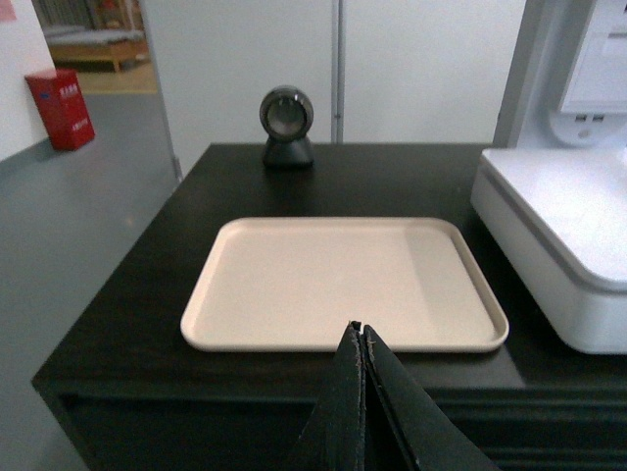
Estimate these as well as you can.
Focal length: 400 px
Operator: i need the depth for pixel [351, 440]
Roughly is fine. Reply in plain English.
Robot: 65 mm, roughly.
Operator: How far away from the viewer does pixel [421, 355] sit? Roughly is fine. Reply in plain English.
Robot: It's about 352 mm away.
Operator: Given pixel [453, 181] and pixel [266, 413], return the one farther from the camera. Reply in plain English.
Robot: Pixel [453, 181] is the more distant one.
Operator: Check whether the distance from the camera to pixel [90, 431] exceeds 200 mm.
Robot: Yep.
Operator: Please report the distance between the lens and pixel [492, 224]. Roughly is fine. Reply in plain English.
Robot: The camera is 483 mm from pixel [492, 224].
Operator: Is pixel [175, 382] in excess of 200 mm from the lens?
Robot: Yep.
